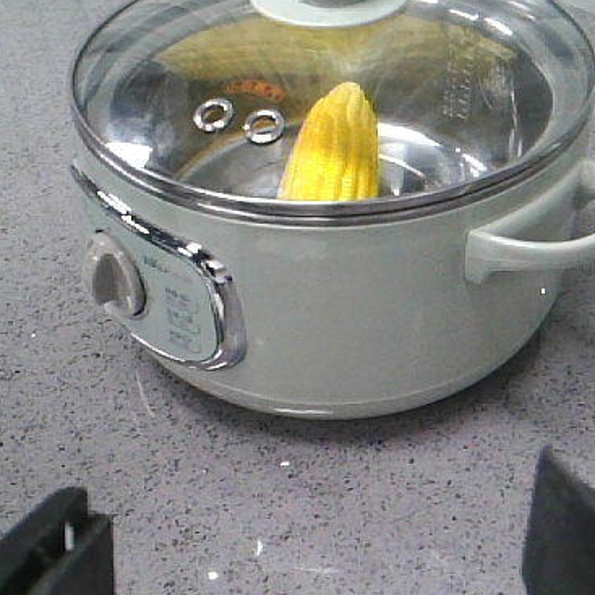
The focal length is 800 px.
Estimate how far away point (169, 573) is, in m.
0.346
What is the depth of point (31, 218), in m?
0.529
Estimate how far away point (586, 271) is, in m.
0.470
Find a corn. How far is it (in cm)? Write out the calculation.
Position in the image: (331, 145)
Edge pixels: (295, 141), (378, 141)
Apparent span = 378 − 295 = 83 px
Real span ≈ 4.5 cm
Distance from the camera = focal length × real span ÷ apparent span = 800 × 4.5 ÷ 83 = 43.4 cm
